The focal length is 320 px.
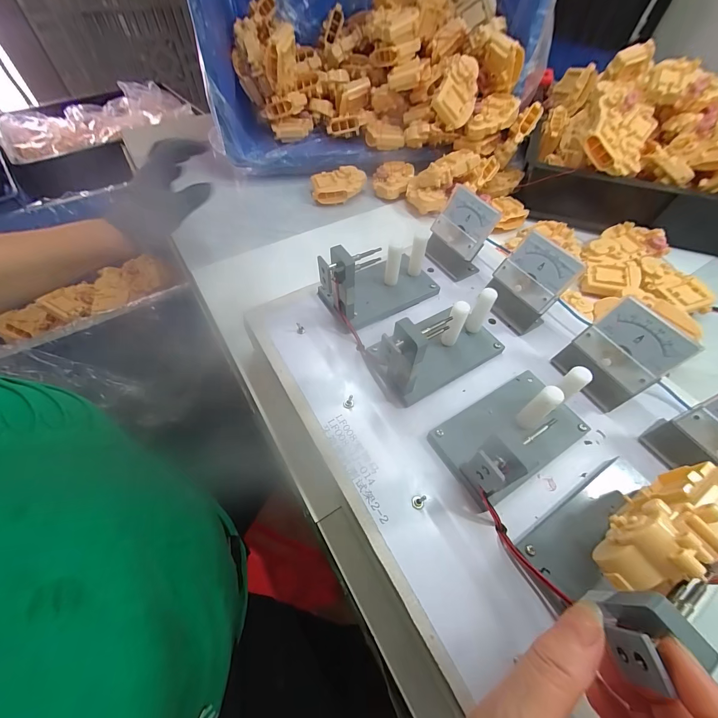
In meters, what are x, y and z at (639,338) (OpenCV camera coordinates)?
(0.231, -0.017, 0.263)

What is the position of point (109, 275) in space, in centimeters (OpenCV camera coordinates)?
(-53.4, -18.0, 68.5)

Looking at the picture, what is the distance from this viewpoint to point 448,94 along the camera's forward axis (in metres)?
0.528

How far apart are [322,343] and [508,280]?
20.2 cm

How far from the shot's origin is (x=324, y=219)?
0.563 meters

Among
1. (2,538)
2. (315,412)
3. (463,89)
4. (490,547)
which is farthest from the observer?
(463,89)

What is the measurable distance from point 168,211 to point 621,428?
95.2 centimetres

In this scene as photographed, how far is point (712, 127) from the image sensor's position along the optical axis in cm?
44.8

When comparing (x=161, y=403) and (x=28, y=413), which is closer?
(x=28, y=413)

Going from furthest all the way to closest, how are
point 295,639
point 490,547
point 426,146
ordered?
point 426,146
point 295,639
point 490,547

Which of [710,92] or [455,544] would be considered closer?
[455,544]

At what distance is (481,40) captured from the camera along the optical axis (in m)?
0.534

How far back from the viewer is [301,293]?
366 mm

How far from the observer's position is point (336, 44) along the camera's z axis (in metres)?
0.589

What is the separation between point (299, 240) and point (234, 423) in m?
0.366

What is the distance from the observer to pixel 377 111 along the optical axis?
0.623m

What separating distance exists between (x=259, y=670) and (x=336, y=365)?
43.5 cm

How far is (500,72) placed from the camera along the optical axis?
21.12 inches

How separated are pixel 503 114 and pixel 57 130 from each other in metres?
1.157

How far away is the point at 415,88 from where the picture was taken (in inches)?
22.45

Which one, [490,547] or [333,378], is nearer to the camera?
[490,547]

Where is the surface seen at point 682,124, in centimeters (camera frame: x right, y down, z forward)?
(49.8, -36.2, 49.3)

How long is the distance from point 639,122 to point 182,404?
2.918 feet
